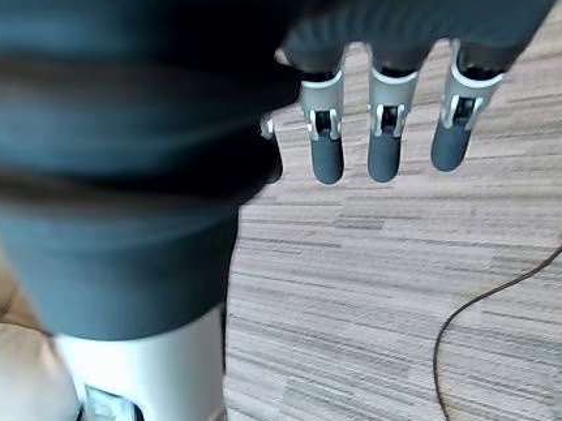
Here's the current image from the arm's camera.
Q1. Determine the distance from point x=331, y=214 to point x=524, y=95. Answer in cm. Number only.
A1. 42.1

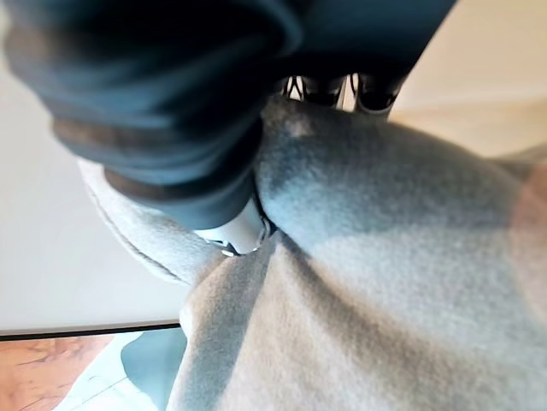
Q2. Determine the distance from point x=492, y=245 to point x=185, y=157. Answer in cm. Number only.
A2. 9.5

